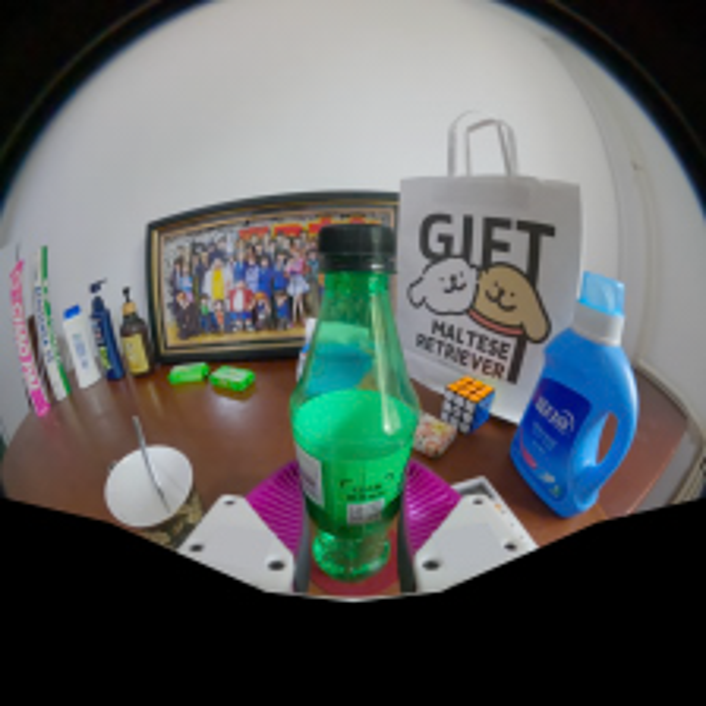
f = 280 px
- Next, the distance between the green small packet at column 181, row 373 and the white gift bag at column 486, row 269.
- Roughly 57.8cm.
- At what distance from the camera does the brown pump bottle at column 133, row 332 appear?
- Roughly 45.8cm.
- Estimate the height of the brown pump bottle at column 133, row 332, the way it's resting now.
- Roughly 16.1cm.
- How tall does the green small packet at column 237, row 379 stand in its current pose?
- Roughly 2.3cm.
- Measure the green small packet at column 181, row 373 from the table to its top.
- Roughly 2.3cm.
